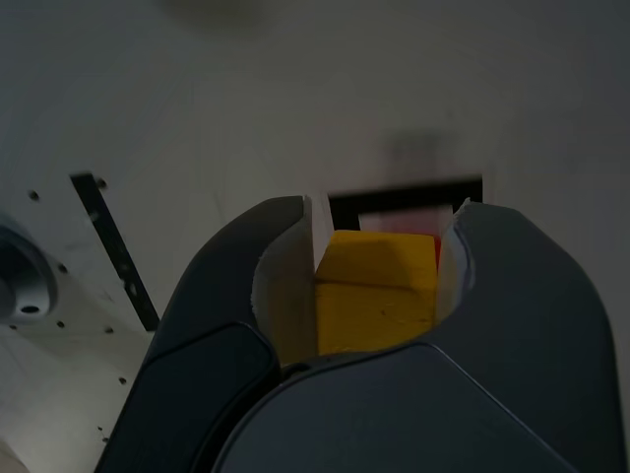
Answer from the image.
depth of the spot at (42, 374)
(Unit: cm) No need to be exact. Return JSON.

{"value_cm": 41}

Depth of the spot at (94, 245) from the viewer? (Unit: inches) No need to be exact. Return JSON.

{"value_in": 12}

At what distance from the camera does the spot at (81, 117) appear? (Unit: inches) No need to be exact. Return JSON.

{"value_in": 10}

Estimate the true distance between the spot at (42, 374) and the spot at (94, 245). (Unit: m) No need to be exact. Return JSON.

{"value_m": 0.20}

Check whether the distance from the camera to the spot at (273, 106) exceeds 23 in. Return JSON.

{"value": false}

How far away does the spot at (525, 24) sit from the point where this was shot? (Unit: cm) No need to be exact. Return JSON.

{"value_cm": 20}

